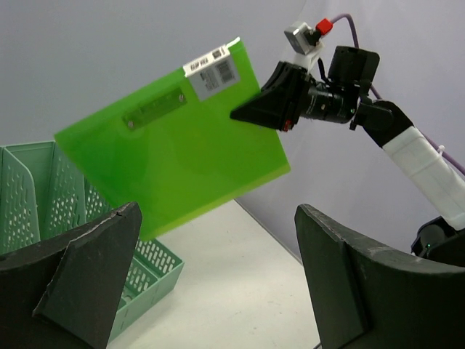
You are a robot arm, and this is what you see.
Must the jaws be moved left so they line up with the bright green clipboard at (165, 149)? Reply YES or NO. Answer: YES.
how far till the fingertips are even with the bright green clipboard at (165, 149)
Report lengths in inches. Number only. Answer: 9.4
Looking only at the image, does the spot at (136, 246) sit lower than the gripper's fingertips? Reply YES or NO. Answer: YES.
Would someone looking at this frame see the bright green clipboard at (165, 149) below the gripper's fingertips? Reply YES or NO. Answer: NO.
